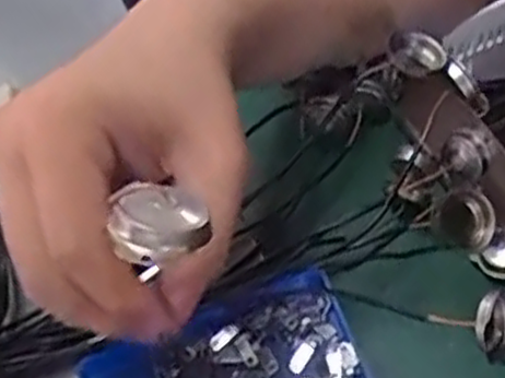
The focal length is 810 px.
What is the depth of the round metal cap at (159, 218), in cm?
20.4
